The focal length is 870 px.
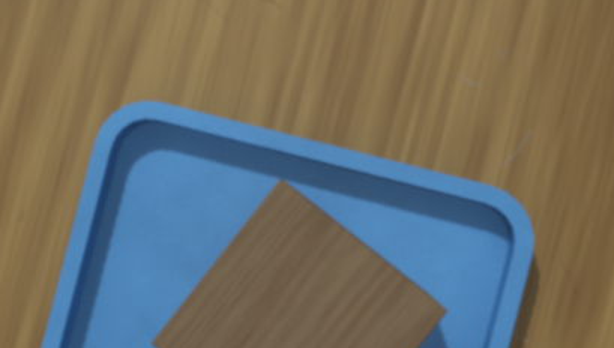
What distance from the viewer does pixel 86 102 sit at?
274 millimetres

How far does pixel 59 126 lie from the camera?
274 mm

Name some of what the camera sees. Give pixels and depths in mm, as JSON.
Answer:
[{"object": "cube", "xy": [299, 327], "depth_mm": 212}]

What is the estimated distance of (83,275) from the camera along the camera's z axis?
0.264 metres

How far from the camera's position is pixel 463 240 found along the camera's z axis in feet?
0.862

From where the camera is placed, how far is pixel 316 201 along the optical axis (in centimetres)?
26.6

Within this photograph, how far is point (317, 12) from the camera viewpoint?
0.272 meters
